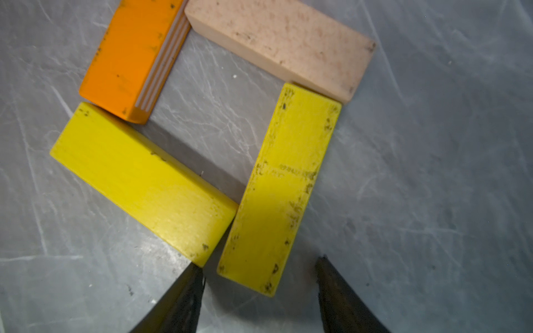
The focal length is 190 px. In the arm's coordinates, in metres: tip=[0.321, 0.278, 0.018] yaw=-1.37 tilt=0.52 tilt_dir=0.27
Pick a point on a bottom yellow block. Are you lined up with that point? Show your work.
Bottom yellow block: pixel (144, 178)
Going straight down, the gripper lands at: (261, 269)
Error right in the picture ≈ -0.055 m
Error up in the picture ≈ 0.043 m
Picture right, in the arm's axes = (cos(yaw), sin(yaw)) = (cos(-1.37), sin(-1.37)) = (0.199, -0.980)
Picture up, in the arm's axes = (-sin(yaw), cos(yaw)) = (0.980, 0.199)
Move = error right · picture right + error up · picture up = -0.055 · (0.199, -0.980) + 0.043 · (0.980, 0.199) = (0.031, 0.062) m
Goal = tip + move = (0.321, 0.278) + (0.031, 0.062) = (0.352, 0.340) m
Distance to move = √(0.031² + 0.062²) = 0.069 m
Lined up (within 0.02 m)? 0.069 ≥ 0.02, so no
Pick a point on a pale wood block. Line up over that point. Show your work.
Pale wood block: pixel (282, 46)
Going straight down, the gripper lands at: (261, 269)
Error right in the picture ≈ 0.009 m
Error up in the picture ≈ 0.101 m
Picture right, in the arm's axes = (cos(yaw), sin(yaw)) = (cos(-1.37), sin(-1.37)) = (0.199, -0.980)
Picture up, in the arm's axes = (-sin(yaw), cos(yaw)) = (0.980, 0.199)
Move = error right · picture right + error up · picture up = 0.009 · (0.199, -0.980) + 0.101 · (0.980, 0.199) = (0.101, 0.011) m
Goal = tip + move = (0.321, 0.278) + (0.101, 0.011) = (0.422, 0.289) m
Distance to move = √(0.101² + 0.011²) = 0.102 m
Lined up already (within 0.02 m)? 0.102 ≥ 0.02, so no
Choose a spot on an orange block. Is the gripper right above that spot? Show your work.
Orange block: pixel (130, 57)
Going straight down, the gripper lands at: (261, 269)
Error right in the picture ≈ -0.063 m
Error up in the picture ≈ 0.097 m
Picture right, in the arm's axes = (cos(yaw), sin(yaw)) = (cos(-1.37), sin(-1.37)) = (0.199, -0.980)
Picture up, in the arm's axes = (-sin(yaw), cos(yaw)) = (0.980, 0.199)
Move = error right · picture right + error up · picture up = -0.063 · (0.199, -0.980) + 0.097 · (0.980, 0.199) = (0.083, 0.081) m
Goal = tip + move = (0.321, 0.278) + (0.083, 0.081) = (0.404, 0.359) m
Distance to move = √(0.083² + 0.081²) = 0.116 m
Lined up (within 0.02 m)? 0.116 ≥ 0.02, so no
